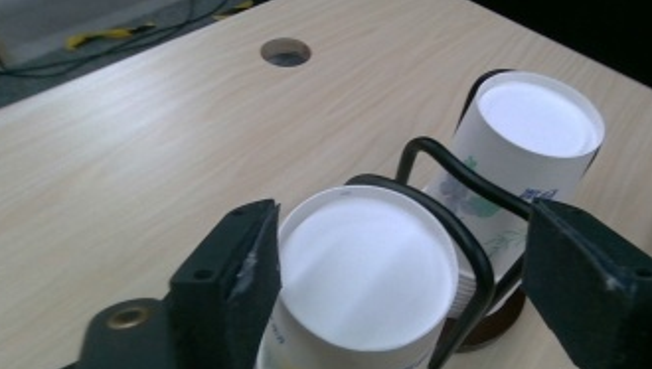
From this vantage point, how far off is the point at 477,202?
18.0 centimetres
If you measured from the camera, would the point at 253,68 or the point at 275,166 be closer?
the point at 275,166
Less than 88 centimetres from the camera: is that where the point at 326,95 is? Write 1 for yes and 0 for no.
1
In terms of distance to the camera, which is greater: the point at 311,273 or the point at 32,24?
the point at 32,24
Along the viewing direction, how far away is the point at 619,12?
64.6 centimetres
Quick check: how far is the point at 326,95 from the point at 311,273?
29.9 centimetres
